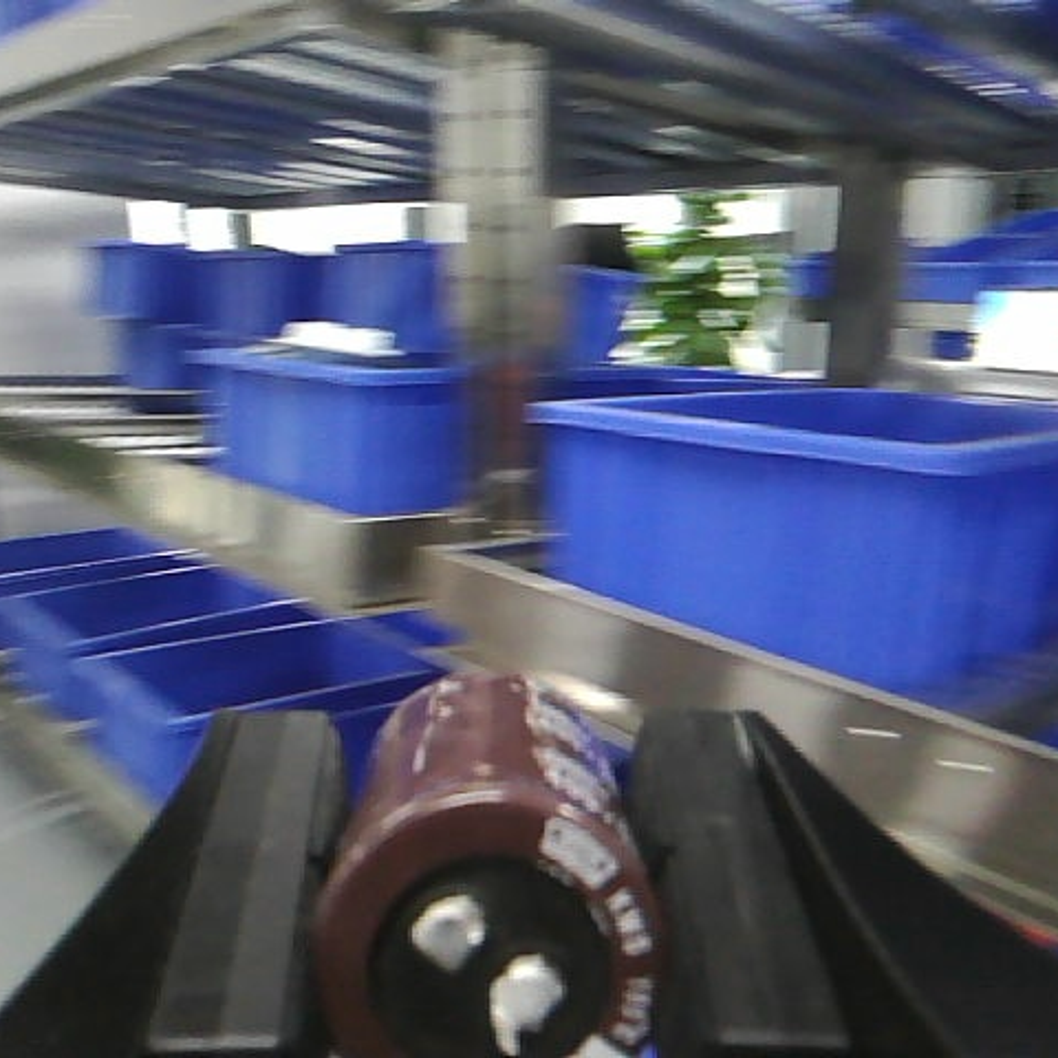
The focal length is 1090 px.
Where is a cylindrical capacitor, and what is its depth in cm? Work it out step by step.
Pixel: (490, 871)
Edges: (331, 865), (644, 865)
Apparent size = 644 - 331 = 313 px
Real size ≈ 2.8 cm
Depth = focal length * real size / apparent size = 1090 * 2.8 / 313 = 9.8 cm
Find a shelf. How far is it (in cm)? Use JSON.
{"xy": [706, 662], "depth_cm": 77.2}
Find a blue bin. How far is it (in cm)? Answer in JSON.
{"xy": [838, 519], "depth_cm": 70.2}
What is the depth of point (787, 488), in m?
0.72
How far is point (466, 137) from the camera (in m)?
0.91
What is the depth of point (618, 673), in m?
0.84
